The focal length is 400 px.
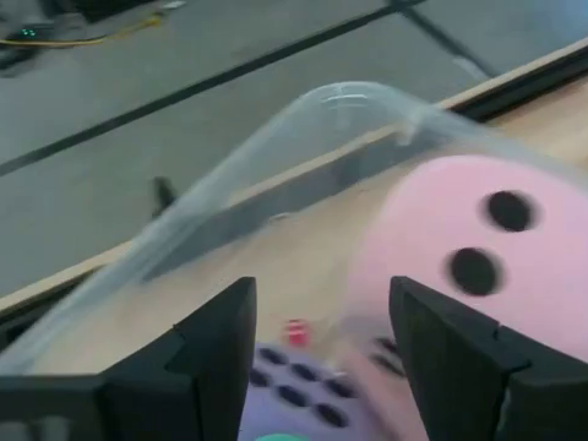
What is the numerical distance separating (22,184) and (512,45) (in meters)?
2.16

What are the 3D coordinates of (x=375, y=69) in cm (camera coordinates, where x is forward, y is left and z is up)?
(174.5, -35.8, 66.4)

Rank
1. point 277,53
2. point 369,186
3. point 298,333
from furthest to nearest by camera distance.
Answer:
point 277,53
point 369,186
point 298,333

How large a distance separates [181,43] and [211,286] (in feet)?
6.75

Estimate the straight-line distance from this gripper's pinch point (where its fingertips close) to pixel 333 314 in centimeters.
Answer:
18.7

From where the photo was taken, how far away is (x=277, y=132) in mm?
194

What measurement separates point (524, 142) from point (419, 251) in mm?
291

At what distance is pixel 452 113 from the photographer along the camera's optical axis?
36.9cm

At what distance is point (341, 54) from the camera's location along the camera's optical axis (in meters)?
1.83

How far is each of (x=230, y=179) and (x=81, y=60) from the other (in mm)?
2350

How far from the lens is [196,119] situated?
1713 mm

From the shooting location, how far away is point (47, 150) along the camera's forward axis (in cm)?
172.7

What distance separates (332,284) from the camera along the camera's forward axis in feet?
0.99

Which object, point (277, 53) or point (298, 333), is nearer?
point (298, 333)

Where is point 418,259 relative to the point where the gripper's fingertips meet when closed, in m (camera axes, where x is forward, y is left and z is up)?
(0.018, -0.031, 0.008)

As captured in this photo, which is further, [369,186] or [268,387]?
[369,186]

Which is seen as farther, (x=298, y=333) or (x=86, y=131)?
(x=86, y=131)

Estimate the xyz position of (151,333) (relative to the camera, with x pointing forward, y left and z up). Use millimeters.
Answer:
(298, 108, -86)

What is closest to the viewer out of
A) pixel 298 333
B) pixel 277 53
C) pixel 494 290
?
pixel 494 290

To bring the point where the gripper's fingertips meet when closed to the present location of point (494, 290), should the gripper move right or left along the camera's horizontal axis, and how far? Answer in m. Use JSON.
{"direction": "right", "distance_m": 0.051}

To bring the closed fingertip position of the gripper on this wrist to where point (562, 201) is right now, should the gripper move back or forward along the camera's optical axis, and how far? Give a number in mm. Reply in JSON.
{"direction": "forward", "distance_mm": 25}

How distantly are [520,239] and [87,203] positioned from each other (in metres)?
1.65

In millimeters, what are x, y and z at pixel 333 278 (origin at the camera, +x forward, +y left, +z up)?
(306, -31, -45)

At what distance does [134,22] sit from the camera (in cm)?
222.7

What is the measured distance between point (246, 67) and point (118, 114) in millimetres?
630

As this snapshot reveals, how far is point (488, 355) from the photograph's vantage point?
6.4 cm

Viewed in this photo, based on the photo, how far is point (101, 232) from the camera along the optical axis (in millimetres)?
1439
